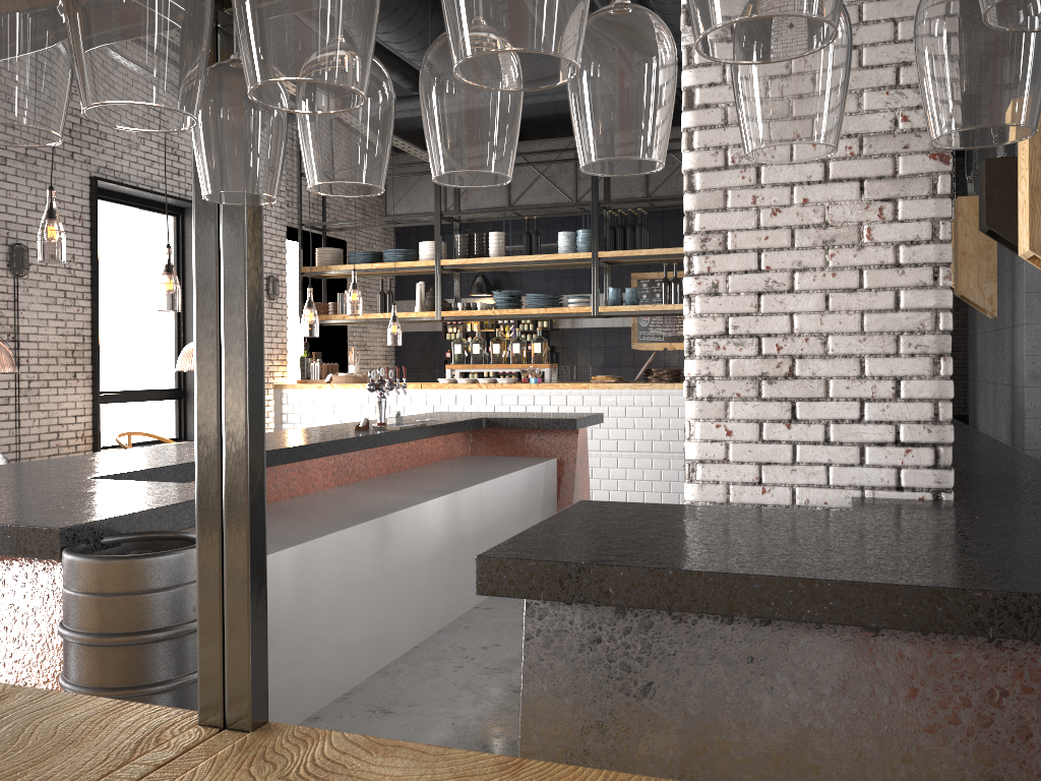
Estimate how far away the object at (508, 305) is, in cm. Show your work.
Endpoints: (494, 306), (522, 305)
True span ≈ 33.1 cm
Apparent span = √((522 − 494)² + (306 − 305)²) = 28 px
Focal length ≈ 900 px
Distance = focal length × true span / apparent span = 900 × 33.1 / 28 = 1063.9 cm
